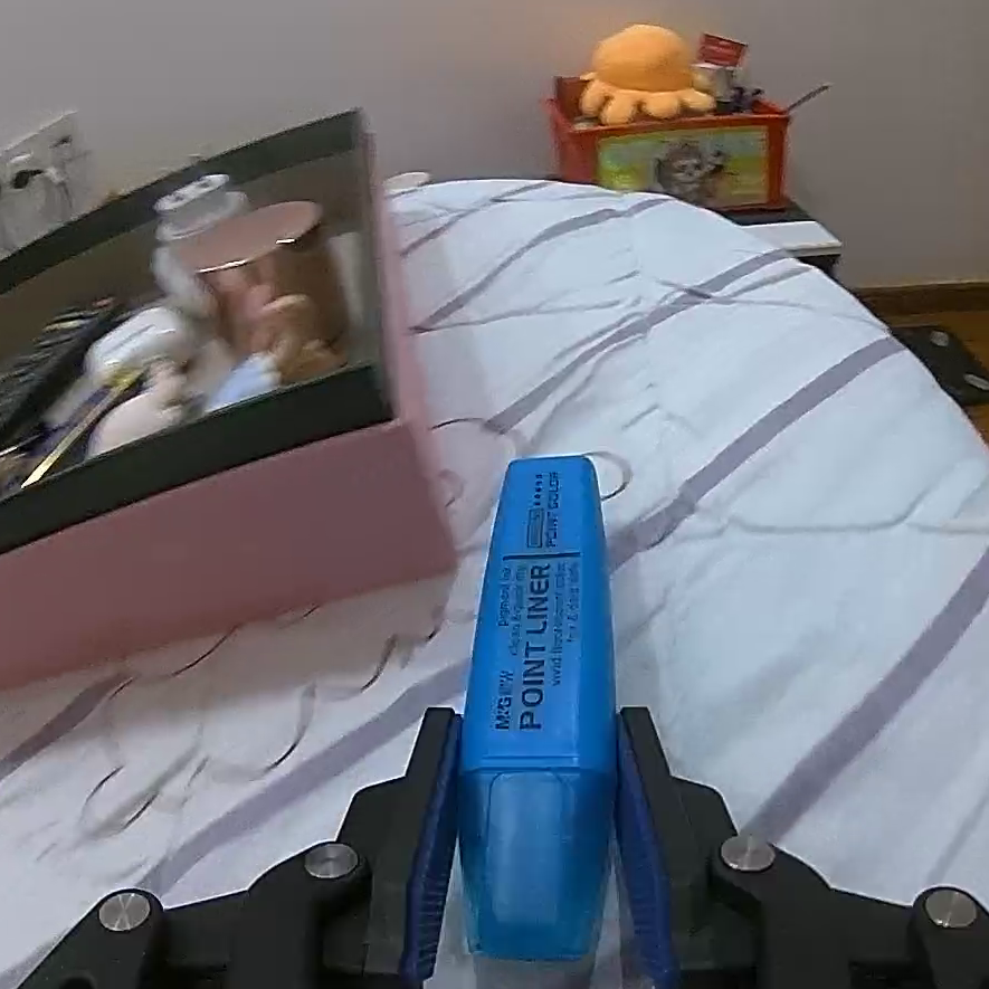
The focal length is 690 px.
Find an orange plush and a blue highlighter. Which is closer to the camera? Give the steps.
Orange plush: pixel (645, 68), depth ≈ 77.0 cm
Blue highlighter: pixel (538, 643), depth ≈ 11.8 cm
Comparison: 11.8 < 77.0
Closer: blue highlighter
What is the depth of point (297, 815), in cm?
12.9
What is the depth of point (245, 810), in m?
0.131
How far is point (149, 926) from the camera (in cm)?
6.0
